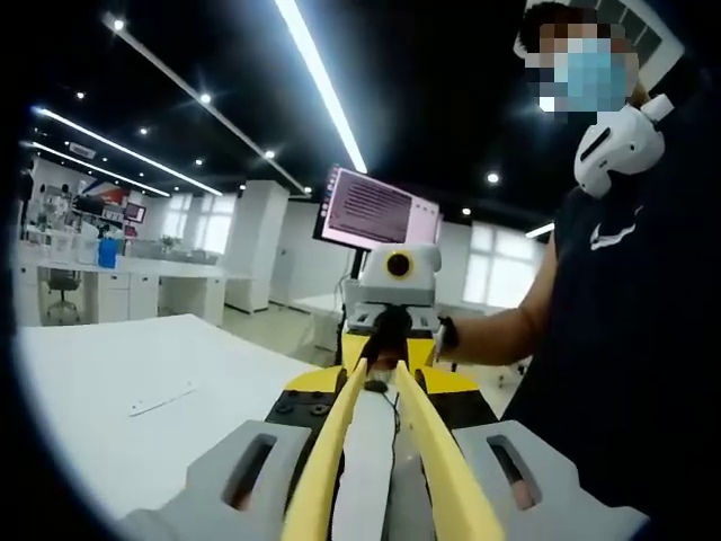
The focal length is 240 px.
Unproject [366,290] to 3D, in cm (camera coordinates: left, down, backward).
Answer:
(1.2, 2.4, -23.6)

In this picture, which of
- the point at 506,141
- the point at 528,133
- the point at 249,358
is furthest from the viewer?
the point at 506,141

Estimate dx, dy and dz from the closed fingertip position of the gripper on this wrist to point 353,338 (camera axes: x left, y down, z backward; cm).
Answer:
(1.6, 0.3, -4.5)

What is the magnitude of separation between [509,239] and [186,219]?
792.0cm

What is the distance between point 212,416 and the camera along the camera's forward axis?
0.400m

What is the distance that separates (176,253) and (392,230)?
170.37 inches

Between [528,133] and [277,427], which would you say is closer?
[277,427]

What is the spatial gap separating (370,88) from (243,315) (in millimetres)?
3950

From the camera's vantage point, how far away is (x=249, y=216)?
13.125 feet

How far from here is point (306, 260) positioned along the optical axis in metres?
4.883

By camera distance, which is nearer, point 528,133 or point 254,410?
point 254,410

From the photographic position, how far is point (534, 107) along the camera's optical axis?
5.394 ft

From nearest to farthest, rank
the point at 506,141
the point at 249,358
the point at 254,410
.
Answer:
the point at 254,410 → the point at 249,358 → the point at 506,141

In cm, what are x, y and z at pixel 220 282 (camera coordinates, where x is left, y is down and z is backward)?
(217.6, 21.8, -274.6)

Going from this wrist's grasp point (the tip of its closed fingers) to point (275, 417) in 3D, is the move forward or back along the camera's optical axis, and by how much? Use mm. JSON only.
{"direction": "back", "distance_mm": 60}

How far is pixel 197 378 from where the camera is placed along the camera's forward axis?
0.529m

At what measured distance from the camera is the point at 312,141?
121.02 inches

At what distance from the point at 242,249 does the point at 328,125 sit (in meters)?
2.727

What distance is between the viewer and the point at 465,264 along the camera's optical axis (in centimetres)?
472.9

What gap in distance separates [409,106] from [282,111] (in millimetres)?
1584

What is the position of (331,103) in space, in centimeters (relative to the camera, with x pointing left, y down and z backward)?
(40.4, -140.7, -167.6)

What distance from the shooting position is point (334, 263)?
4.839 meters

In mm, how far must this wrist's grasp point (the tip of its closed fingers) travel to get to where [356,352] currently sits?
30

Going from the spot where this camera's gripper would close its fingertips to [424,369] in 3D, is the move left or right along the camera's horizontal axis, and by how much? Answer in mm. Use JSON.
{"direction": "right", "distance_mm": 24}

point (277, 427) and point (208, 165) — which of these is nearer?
point (277, 427)

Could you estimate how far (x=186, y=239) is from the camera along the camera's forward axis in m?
4.476

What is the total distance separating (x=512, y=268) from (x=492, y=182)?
2132mm
